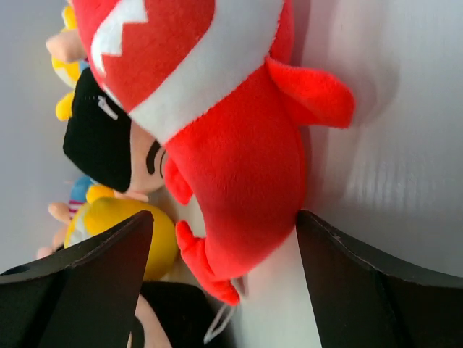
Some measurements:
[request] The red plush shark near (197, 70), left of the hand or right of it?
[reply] left
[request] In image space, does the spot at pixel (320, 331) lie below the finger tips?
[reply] yes
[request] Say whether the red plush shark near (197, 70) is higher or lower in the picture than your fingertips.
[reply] higher
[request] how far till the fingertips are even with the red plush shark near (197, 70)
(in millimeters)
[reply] 27
